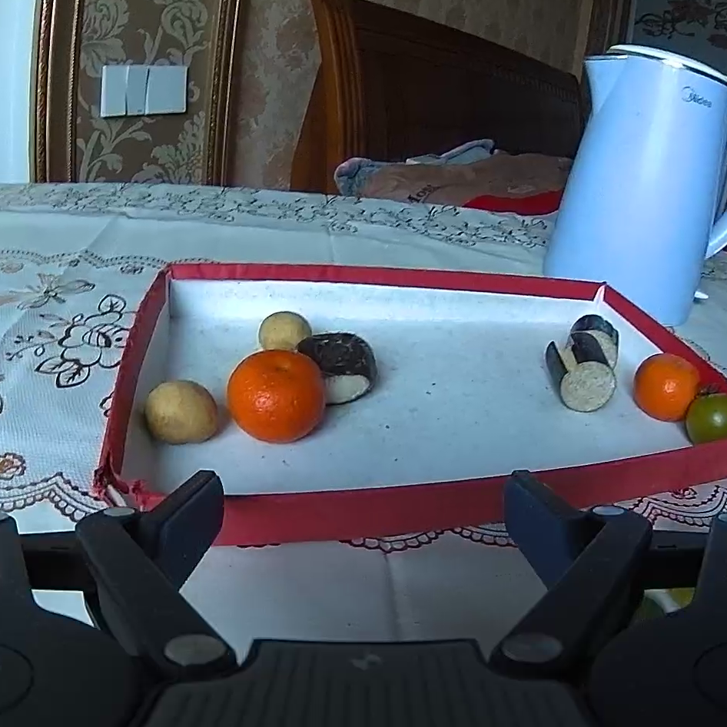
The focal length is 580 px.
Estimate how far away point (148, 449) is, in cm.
22.4
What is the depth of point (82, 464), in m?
0.22
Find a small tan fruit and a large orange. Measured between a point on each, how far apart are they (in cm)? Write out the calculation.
Small tan fruit: at (180, 412), depth ≈ 22.9 cm
Large orange: at (274, 390), depth ≈ 23.8 cm
Difference in the image plane ≈ 4.0 cm
Depth difference = 23.8 - 22.9 = 0.9 cm
Straight-line distance = √(difference in the image plane² + depth difference²) = √(4.0² + 0.9²) = 4.1 cm
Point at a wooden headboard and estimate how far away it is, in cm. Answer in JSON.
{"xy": [402, 85], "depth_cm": 134.6}
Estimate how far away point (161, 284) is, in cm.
31.0
